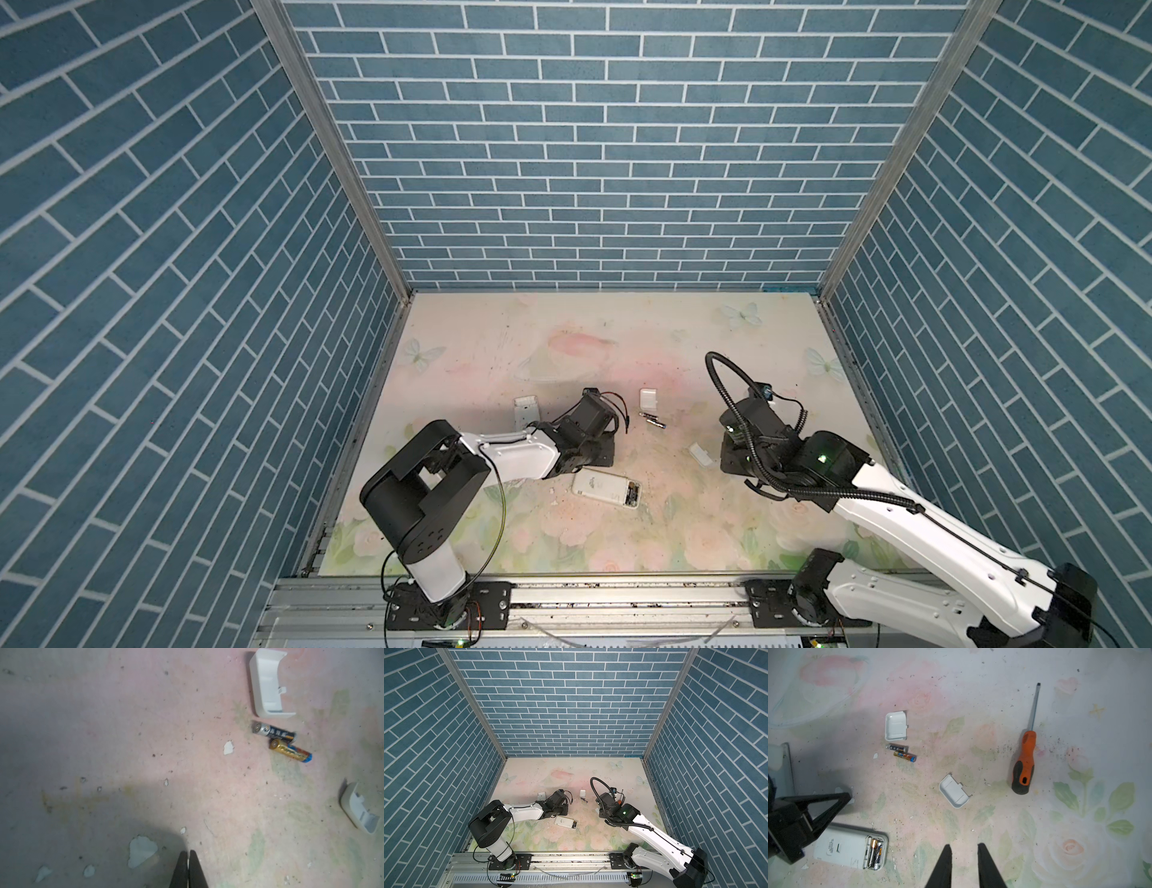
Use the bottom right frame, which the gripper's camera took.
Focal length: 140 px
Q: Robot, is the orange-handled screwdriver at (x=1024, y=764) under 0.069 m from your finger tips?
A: no
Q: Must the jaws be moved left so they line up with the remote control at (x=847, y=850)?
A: yes
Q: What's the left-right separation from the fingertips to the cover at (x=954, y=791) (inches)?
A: left 0.5 in
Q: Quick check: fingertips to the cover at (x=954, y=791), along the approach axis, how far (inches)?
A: 5.7 in
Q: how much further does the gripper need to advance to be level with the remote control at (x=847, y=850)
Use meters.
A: 0.096 m
